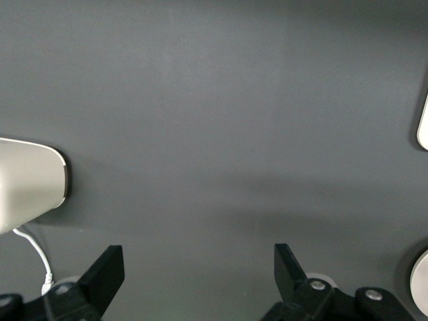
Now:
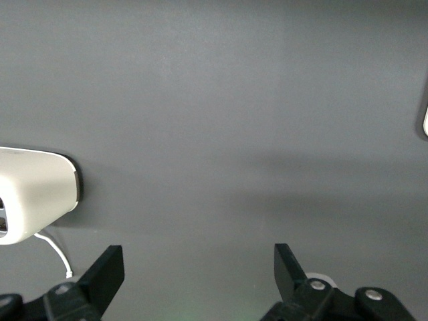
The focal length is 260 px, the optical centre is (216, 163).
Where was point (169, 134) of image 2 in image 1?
[166, 131]
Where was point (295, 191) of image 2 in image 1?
[290, 195]
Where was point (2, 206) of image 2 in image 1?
out of view
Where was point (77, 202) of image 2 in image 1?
[64, 199]
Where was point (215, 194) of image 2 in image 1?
[209, 196]
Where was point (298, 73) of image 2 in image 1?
[298, 77]
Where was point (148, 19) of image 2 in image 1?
[152, 14]
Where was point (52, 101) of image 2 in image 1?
[46, 92]
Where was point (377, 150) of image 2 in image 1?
[372, 157]
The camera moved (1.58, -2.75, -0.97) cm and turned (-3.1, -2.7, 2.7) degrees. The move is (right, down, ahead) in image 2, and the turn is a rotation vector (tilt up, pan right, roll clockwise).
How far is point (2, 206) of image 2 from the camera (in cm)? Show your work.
In image 1: out of view, so can't triangulate
Depth by eye ~ 43.0 cm
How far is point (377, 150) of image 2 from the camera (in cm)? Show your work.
In image 1: (372, 157)
Lens distortion: small
Corrected for the turn = (372, 157) rotated by (3.1, 2.7, -2.7) degrees = (389, 135)
Parallax in y = 135 - 150 = -15 px
Pixels from centre = 135 - 163 = -28 px
Depth = (focal length * move down - pixels from centre * move ahead) / parallax = (260 * (-2.75) - (-28) * (-0.97)) / (-15) = (-715 - 27.16) / (-15) = -742.16 / (-15) = 49.5 cm
